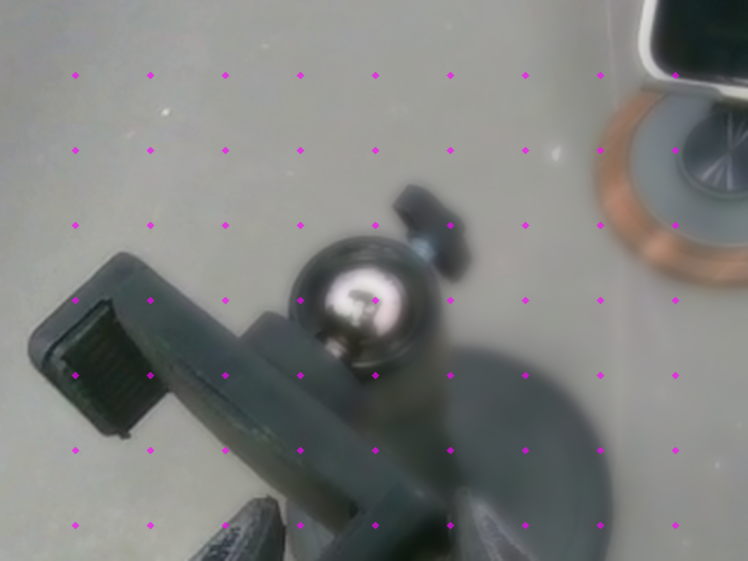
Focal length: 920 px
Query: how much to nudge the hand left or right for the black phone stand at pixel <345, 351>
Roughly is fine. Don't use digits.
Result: four millimetres left
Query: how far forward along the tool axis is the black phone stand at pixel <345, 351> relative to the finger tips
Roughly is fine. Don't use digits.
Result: twenty-five millimetres
